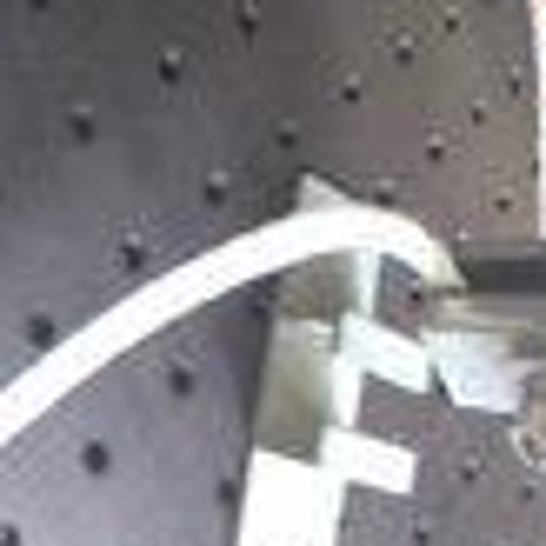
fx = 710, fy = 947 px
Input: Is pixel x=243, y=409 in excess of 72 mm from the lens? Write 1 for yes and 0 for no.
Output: 1
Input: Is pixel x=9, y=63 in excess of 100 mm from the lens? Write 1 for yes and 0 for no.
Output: 1
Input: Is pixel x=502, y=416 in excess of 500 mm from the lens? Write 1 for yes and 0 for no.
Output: 0
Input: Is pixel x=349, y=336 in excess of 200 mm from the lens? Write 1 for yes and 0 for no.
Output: 0
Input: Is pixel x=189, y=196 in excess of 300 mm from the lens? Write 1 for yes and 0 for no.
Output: 0
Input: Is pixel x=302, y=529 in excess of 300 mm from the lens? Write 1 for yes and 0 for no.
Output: 0
